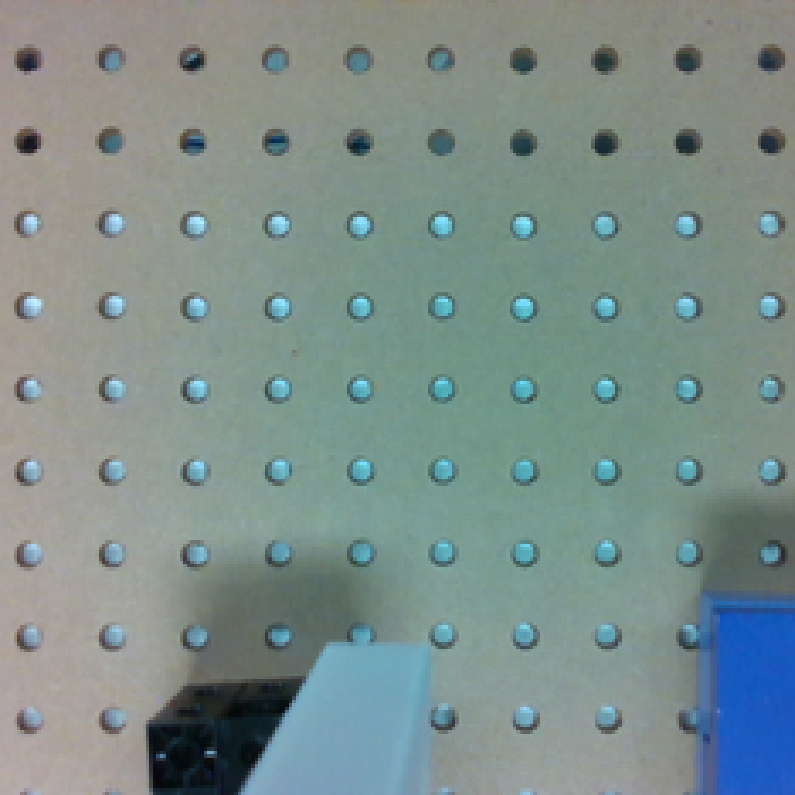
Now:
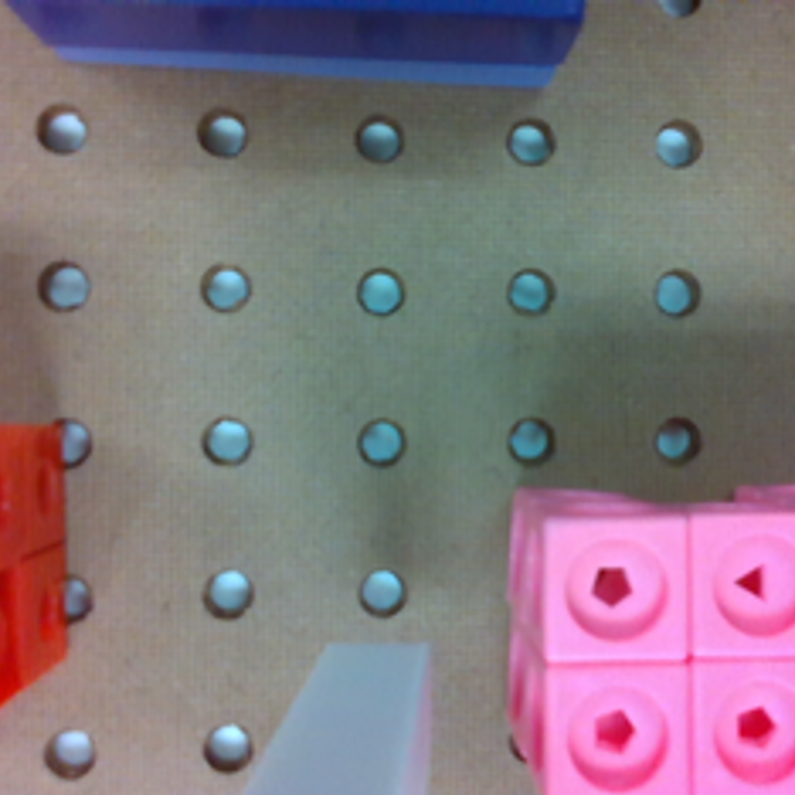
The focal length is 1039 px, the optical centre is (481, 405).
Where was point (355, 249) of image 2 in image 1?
out of view
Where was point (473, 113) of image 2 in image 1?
out of view
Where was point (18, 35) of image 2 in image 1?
out of view
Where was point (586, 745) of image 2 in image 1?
out of view
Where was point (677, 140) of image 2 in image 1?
out of view
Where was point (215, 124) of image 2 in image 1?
out of view
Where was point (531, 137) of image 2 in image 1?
out of view
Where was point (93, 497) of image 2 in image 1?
out of view
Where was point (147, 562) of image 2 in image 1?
out of view
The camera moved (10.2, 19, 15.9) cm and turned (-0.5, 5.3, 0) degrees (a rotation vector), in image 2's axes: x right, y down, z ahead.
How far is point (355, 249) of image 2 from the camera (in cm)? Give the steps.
In image 1: out of view, so can't triangulate
Depth ≈ 17.4 cm
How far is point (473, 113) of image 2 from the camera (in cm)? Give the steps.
In image 1: out of view, so can't triangulate
Depth ≈ 17.6 cm
